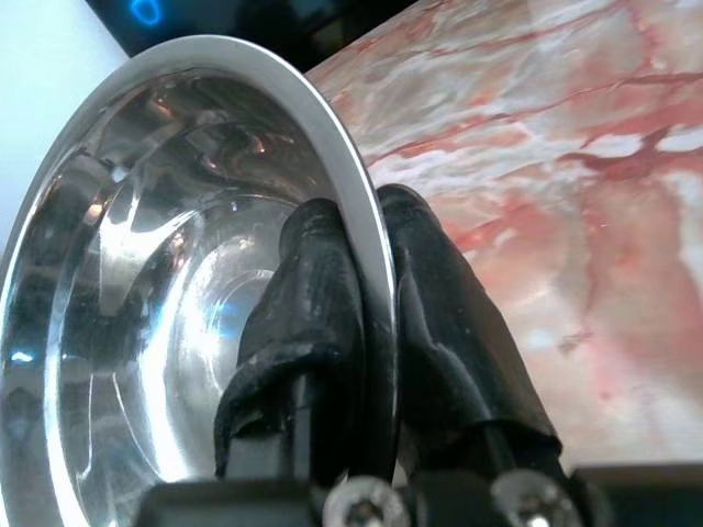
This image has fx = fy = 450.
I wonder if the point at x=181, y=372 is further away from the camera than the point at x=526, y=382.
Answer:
Yes
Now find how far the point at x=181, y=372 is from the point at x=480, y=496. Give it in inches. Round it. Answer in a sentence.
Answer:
The distance separating the point at x=480, y=496 and the point at x=181, y=372 is roughly 5 in.
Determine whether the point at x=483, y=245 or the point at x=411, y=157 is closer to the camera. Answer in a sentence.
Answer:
Looking at the point at x=483, y=245 and the point at x=411, y=157, the camera sits closer to the point at x=483, y=245.
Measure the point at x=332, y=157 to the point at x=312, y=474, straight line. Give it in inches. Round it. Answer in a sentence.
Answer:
The Euclidean distance from the point at x=332, y=157 to the point at x=312, y=474 measures 2 in.
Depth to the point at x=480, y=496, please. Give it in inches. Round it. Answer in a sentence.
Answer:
From where the picture was taken, the point at x=480, y=496 is about 2 in away.
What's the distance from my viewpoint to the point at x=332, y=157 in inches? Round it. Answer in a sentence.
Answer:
The point at x=332, y=157 sits 3 in from the camera.
